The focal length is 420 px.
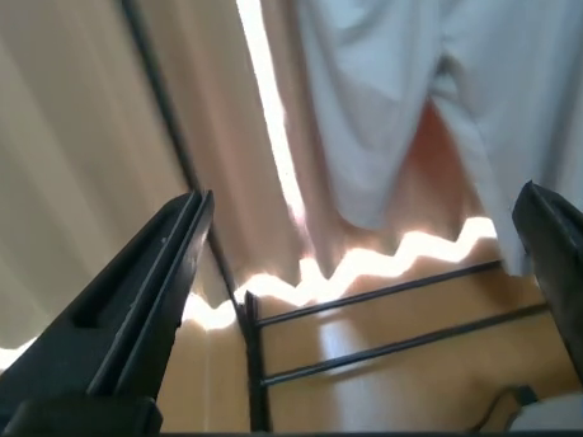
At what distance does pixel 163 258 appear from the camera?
12.1 cm

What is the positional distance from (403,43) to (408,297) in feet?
1.956

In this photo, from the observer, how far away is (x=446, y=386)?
0.790 m

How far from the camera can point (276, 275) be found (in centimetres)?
106.6

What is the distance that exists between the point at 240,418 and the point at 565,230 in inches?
32.60

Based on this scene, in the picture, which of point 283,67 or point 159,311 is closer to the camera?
point 159,311

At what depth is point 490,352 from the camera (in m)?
0.821

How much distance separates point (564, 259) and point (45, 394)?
141 millimetres

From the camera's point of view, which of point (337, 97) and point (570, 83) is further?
point (337, 97)

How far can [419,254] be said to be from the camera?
106.2 centimetres

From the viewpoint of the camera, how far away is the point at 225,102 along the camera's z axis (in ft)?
2.666

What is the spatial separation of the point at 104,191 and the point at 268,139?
0.343 meters

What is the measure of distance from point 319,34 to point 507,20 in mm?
292

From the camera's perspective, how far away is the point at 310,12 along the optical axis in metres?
0.674

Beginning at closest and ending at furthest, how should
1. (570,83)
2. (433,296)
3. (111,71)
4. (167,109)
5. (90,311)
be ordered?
(90,311), (570,83), (167,109), (111,71), (433,296)

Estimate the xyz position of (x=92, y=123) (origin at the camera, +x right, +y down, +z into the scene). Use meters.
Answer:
(-0.365, -0.175, 0.797)

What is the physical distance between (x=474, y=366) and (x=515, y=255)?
26.8 centimetres

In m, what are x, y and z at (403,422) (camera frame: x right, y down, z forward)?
(0.209, 0.382, 0.756)

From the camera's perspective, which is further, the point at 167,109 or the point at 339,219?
the point at 339,219

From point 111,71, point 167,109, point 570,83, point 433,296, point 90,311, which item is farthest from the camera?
point 433,296

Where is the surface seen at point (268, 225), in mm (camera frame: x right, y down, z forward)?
(-51, 15, 970)

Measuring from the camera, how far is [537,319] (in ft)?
2.802

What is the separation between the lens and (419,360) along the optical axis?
33.23 inches
